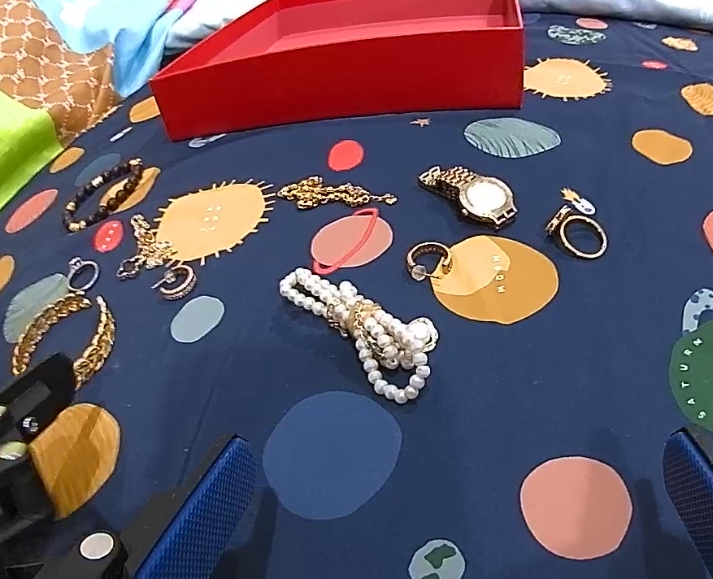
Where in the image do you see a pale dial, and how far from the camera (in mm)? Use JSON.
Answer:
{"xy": [476, 196], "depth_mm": 203}

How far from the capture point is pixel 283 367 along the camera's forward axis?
0.563 ft

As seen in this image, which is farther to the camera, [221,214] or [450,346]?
[221,214]

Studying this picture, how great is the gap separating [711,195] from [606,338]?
110 millimetres

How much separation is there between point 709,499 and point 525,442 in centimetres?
6.1

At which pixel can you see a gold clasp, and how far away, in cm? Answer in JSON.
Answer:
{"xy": [370, 328], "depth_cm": 15.8}

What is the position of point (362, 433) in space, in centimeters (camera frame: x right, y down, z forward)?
(0.1, 4.3, 14.6)

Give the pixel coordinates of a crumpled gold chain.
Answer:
(333, 194)

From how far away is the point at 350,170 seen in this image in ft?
0.828

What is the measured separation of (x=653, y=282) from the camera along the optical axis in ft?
0.528

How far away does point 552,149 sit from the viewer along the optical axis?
0.234m

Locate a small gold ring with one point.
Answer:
[431,261]

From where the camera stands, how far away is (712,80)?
0.280 meters

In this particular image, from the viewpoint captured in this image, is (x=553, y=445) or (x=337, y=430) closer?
(x=553, y=445)

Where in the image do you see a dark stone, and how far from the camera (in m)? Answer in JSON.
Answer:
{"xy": [577, 231], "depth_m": 0.188}

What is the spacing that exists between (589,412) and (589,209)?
0.328 feet

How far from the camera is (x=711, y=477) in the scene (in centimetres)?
7.5

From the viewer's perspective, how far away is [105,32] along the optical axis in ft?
1.561

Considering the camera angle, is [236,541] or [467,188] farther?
[467,188]

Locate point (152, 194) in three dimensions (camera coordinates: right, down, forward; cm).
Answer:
(-12.5, -5.6, 28.3)

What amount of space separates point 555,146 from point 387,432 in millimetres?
173

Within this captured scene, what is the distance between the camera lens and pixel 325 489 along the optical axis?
0.445ft
